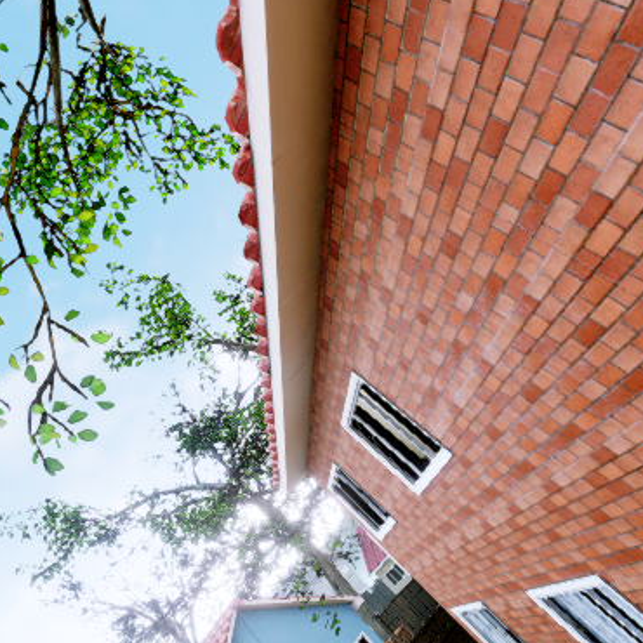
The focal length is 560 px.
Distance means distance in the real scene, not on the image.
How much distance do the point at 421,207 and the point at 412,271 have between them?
73cm

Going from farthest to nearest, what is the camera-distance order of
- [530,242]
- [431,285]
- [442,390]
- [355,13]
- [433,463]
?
1. [433,463]
2. [442,390]
3. [431,285]
4. [530,242]
5. [355,13]

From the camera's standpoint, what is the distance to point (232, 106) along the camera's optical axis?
3.43 metres

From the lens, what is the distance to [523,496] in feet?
19.6

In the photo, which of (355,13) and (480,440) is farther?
(480,440)

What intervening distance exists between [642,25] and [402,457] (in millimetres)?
6184

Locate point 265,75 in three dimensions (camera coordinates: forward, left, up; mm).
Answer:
(3094, 332, 1436)

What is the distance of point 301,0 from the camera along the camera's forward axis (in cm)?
290

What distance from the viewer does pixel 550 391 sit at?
14.6 ft

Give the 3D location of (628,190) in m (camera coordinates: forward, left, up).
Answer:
(2.88, -1.46, 0.66)

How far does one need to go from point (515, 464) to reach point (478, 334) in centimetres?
171

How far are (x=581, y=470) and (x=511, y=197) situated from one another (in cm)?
261

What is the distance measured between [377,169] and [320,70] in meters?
0.85

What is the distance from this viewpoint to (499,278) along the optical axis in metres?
3.95

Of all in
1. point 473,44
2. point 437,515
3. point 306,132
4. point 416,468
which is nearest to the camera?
point 473,44

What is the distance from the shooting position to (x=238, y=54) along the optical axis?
325cm

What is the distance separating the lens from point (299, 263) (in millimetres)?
5154

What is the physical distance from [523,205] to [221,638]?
2125 centimetres

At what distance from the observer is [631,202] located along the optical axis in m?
2.92

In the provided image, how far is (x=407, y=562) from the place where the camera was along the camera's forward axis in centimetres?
1139

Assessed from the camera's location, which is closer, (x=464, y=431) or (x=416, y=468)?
(x=464, y=431)

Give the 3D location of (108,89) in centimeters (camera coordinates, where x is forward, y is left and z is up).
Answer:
(781, 324, 354)

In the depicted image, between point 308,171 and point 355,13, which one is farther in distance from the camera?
point 308,171
